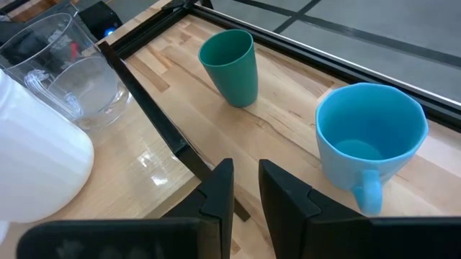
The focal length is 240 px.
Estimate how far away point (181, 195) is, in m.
0.171
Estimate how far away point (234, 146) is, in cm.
34.9
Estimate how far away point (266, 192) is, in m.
0.095
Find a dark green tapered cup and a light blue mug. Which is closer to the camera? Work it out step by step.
Dark green tapered cup: pixel (226, 53), depth: about 36.4 cm
Light blue mug: pixel (370, 119), depth: about 25.2 cm
Comparison: 25.2 < 36.4
Answer: light blue mug
